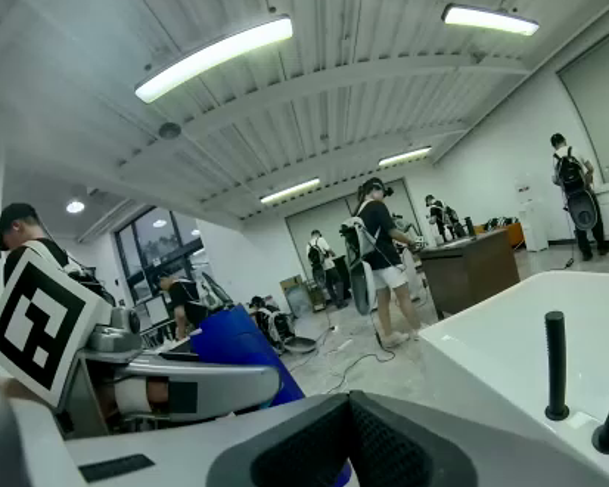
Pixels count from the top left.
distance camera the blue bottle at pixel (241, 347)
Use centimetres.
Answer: Roughly 14.8 centimetres
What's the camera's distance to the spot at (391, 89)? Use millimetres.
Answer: Roughly 2679 millimetres
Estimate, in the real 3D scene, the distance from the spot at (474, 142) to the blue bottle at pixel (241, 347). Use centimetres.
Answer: Roughly 561.1 centimetres
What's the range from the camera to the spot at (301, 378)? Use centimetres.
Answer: Roughly 192.9 centimetres
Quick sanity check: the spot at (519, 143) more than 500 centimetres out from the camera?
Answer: No
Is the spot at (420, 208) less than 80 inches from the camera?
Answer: No
